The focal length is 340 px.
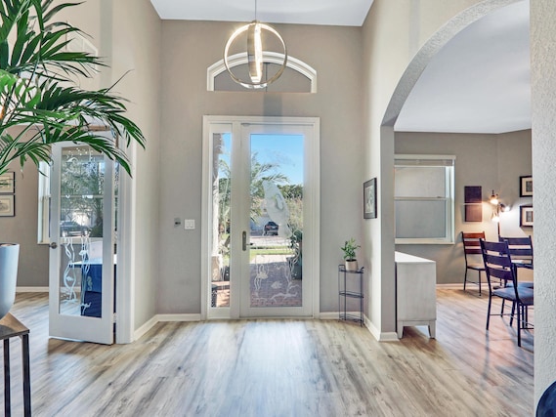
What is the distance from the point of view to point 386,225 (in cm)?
330

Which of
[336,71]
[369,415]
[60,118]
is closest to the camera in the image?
[60,118]

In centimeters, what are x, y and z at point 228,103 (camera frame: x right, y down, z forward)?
(-60, -127, 405)

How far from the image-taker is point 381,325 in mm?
3308

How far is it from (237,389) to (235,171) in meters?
2.40

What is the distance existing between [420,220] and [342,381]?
4542mm

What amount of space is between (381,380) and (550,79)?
2163 millimetres

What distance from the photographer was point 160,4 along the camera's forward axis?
3.75 m

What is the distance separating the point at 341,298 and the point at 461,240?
354 cm

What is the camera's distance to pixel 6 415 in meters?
1.28

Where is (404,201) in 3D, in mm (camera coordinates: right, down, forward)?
(2381, -128, 6286)

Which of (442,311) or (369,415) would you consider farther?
(442,311)

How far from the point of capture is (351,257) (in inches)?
150

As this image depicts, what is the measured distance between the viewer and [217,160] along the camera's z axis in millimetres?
4067

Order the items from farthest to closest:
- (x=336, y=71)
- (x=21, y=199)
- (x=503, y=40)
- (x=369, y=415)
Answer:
(x=21, y=199) > (x=336, y=71) > (x=503, y=40) > (x=369, y=415)

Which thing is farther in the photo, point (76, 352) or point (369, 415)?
point (76, 352)

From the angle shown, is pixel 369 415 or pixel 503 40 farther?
pixel 503 40

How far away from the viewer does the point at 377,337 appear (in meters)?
3.33

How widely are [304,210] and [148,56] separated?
244 cm

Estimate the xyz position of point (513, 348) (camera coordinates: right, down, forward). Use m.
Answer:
(2.22, 1.32, 3.12)

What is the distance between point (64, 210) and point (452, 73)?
4.61 meters

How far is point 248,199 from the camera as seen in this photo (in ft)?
13.2

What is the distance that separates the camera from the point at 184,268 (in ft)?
13.0
